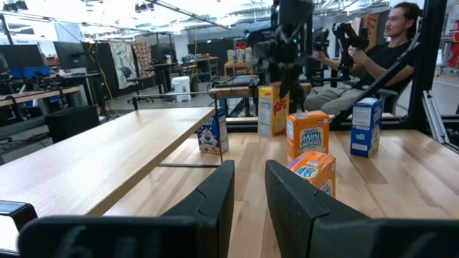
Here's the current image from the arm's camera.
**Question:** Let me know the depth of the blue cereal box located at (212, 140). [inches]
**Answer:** About 24.2in.

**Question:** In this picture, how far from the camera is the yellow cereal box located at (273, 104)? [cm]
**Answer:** Approximately 56.7cm.

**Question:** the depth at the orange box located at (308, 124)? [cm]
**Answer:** About 45.2cm from the camera.

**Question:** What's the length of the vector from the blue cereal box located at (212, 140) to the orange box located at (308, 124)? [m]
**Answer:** It comes to 0.260m.

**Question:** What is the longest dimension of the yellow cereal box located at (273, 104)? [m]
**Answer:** Maybe 0.130m.

